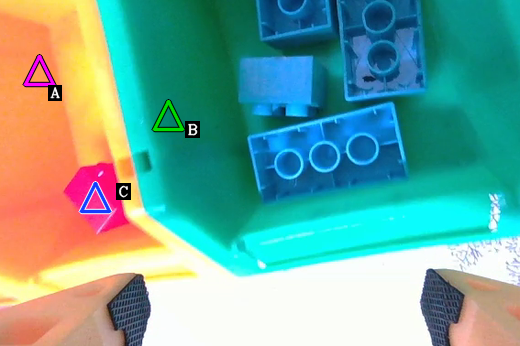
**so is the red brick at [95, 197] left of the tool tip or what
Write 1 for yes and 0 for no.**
1

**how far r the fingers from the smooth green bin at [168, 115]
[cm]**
6.9 cm

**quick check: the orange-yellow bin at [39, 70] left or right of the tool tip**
left

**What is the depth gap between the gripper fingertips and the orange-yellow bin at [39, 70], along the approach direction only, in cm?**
14.9 cm

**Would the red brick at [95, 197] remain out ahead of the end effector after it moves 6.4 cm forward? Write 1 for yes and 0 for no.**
1

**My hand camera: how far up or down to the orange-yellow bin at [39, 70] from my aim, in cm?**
up: 2.6 cm

